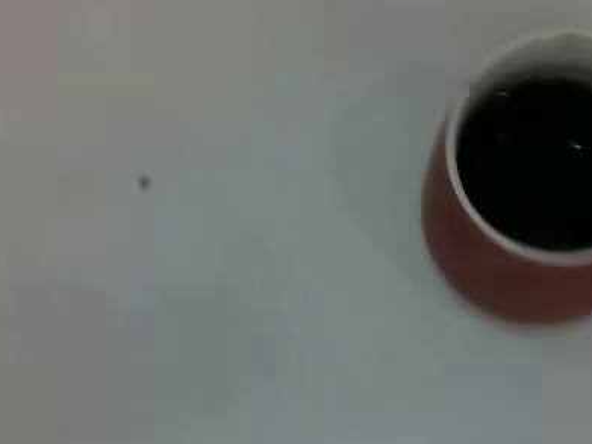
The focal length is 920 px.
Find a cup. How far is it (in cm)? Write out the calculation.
Position in the image: (518, 282)
Edge pixels: (579, 31), (590, 314)
Span in the image = √((590 − 579)² + (314 − 31)²) = 283 px
Physical span ≈ 10.8 cm
Distance = focal length × physical span / span in the image = 920 × 10.8 / 283 = 35.1 cm
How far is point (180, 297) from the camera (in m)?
0.404
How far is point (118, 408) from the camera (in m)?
0.394
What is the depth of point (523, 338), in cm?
39.5
